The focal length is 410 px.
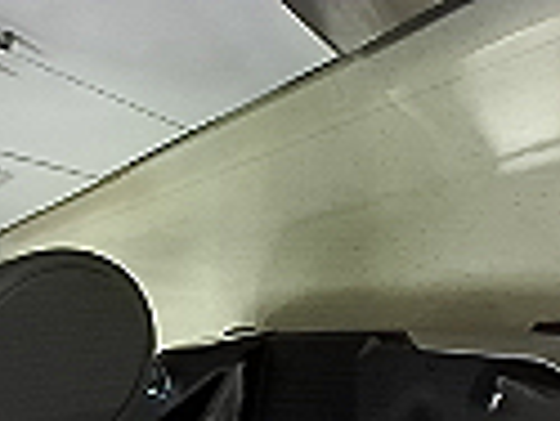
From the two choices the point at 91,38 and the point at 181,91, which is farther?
the point at 181,91

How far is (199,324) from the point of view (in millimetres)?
1061

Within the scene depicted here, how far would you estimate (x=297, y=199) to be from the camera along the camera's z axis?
93.6 cm

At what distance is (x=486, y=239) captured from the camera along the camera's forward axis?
67.4 centimetres

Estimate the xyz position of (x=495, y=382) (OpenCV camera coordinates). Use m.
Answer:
(0.210, 0.169, 0.383)

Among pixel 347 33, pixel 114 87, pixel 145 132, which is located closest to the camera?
pixel 347 33

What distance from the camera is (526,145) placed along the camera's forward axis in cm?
66.4

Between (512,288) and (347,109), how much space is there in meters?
0.499

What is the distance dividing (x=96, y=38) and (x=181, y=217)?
56.0 cm

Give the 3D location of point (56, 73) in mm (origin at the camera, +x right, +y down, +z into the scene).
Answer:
(-466, -287, 881)

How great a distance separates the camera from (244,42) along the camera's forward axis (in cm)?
78.5

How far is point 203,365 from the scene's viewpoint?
64.1cm

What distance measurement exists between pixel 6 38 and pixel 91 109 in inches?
9.80

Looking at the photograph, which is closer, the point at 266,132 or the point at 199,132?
the point at 266,132

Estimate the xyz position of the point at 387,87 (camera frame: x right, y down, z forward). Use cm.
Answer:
(22.8, -26.2, 84.6)

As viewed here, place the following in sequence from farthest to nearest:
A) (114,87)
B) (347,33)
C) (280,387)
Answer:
(114,87) → (347,33) → (280,387)

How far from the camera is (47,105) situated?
3.229ft

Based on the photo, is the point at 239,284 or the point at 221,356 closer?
the point at 221,356

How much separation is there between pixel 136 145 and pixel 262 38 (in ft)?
1.903

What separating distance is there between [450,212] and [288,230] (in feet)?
1.187

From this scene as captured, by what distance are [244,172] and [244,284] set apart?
0.966 feet

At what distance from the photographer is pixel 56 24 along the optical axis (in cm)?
75.1

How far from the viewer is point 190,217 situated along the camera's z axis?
1.191 meters
